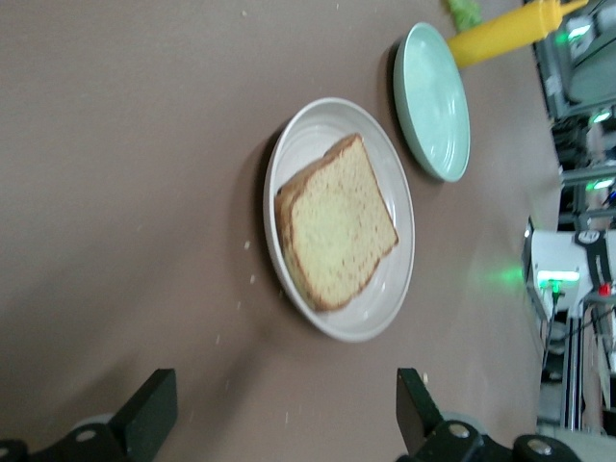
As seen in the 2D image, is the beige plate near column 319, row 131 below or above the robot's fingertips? above
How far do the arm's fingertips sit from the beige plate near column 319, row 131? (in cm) 21.2 cm
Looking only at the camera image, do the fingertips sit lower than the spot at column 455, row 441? no
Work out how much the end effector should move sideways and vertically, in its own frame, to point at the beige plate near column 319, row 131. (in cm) right 1.7 cm, then up 13.6 cm
